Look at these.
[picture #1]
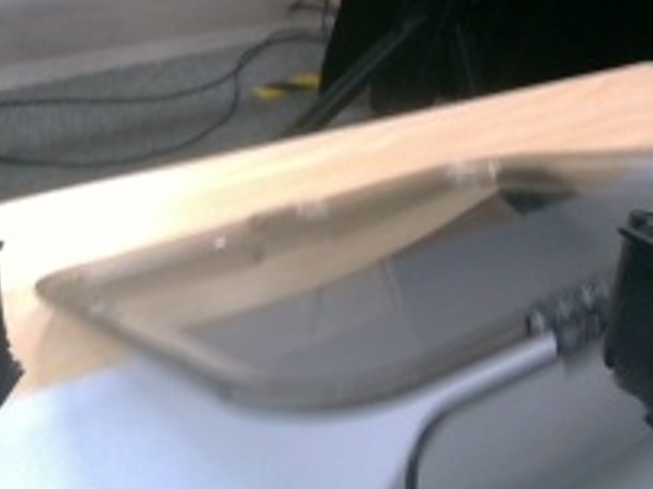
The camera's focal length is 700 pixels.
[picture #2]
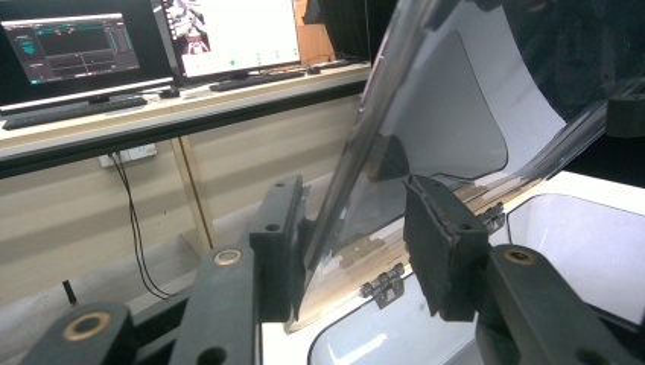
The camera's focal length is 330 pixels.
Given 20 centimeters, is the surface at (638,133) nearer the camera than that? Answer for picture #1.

No.

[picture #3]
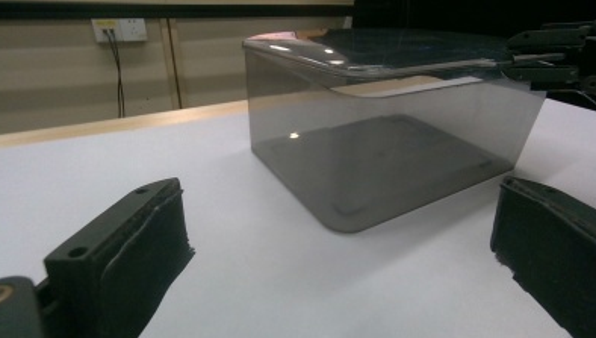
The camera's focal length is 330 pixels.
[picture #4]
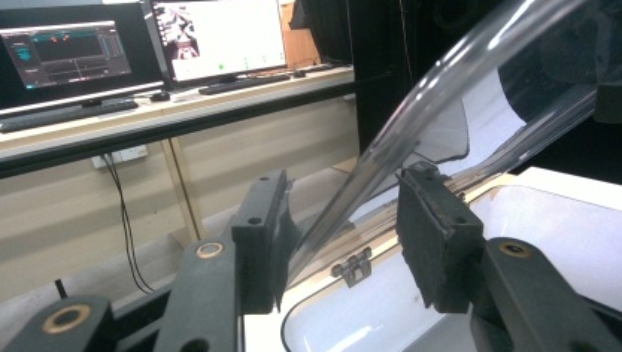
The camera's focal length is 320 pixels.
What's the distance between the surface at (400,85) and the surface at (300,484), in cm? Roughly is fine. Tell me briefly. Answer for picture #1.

Estimated: 139 centimeters.

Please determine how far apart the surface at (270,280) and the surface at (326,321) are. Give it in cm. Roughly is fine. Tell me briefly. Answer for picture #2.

Roughly 10 centimeters.

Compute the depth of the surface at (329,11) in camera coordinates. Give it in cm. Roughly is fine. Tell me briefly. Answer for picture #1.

196 centimeters from the camera.

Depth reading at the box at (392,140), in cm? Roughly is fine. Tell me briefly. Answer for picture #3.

Estimated at 20 centimeters.

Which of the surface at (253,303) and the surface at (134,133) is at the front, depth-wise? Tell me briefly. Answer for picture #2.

That's the surface at (253,303).

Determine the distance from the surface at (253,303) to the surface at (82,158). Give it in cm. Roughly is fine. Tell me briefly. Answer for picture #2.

About 88 centimeters.

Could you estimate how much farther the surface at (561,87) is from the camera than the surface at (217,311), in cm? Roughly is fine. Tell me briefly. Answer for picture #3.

Approximately 3 centimeters.

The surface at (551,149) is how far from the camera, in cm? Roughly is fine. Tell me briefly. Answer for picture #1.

42 centimeters from the camera.

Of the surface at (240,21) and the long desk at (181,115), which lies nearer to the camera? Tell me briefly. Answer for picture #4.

The long desk at (181,115) is nearer.

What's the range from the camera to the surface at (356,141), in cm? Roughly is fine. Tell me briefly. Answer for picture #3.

Somewhere near 19 centimeters.

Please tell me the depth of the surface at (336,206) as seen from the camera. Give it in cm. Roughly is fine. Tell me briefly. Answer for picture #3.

I'd say 22 centimeters.

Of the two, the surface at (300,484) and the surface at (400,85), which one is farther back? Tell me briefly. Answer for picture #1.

The surface at (400,85) is more distant.

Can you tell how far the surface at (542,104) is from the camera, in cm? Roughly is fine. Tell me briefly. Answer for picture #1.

Around 45 centimeters.

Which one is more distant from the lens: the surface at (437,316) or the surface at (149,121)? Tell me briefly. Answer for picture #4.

Looks like the surface at (149,121).

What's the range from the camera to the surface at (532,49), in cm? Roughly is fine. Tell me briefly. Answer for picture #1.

141 centimeters.

